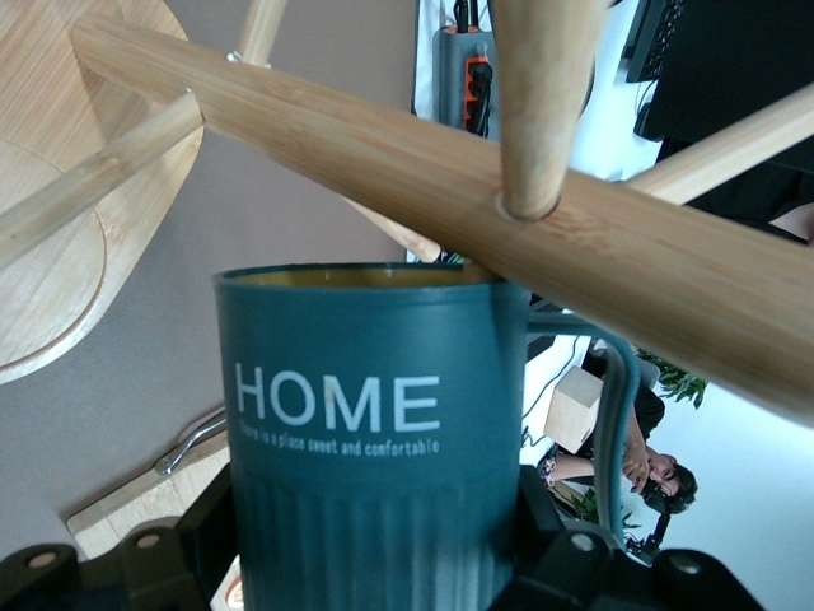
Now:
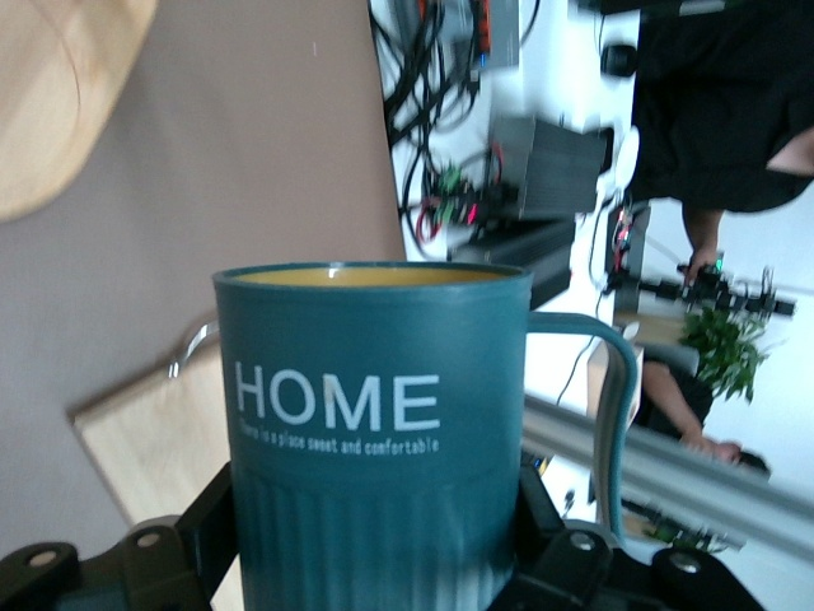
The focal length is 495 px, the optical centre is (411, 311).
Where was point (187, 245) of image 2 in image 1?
[193, 358]
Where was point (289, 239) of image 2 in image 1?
hidden
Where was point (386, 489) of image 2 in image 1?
moved
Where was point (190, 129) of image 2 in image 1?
[211, 256]
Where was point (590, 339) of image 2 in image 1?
[562, 368]
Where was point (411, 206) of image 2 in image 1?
hidden
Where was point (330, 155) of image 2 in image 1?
[346, 256]
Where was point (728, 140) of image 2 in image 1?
[741, 190]
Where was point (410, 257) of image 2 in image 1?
hidden
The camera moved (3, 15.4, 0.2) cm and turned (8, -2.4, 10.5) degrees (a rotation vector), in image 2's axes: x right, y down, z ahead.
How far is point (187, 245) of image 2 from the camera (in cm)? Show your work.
Match in image 1: (193, 358)
Lens distortion: small
Without the rotation = (193, 358) rotated by (-8, 2.4, -10.5) degrees = (230, 465)
Parallax in y = 465 − 245 = 220 px
Pixels from centre = 465 − 311 = 154 px
Depth = (focal length × move down − pixels from centre × move ahead) / parallax = (495 × 15.4 − 154 × 0.2) / 220 = (7623 − 30.8) / 220 = 7592.2 / 220 = 34.5 cm
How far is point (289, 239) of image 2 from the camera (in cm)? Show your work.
Match in image 1: hidden, so can't triangulate
Estimated depth ≈ 40.8 cm
